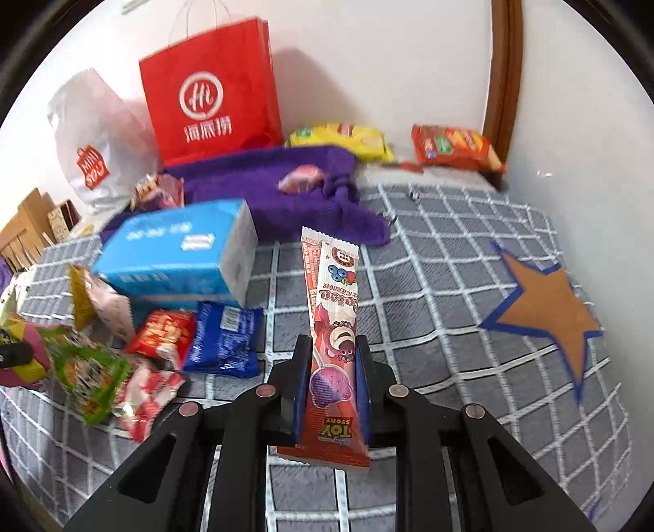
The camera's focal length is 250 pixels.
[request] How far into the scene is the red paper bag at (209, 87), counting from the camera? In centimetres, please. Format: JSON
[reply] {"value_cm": 27.7}
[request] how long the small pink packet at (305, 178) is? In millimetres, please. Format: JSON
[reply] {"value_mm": 53}
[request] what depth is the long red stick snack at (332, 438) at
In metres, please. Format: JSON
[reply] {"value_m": 0.088}
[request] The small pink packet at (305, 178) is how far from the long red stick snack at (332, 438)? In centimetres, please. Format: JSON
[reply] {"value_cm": 28.1}
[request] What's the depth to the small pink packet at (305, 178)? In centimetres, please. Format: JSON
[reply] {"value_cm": 29.3}
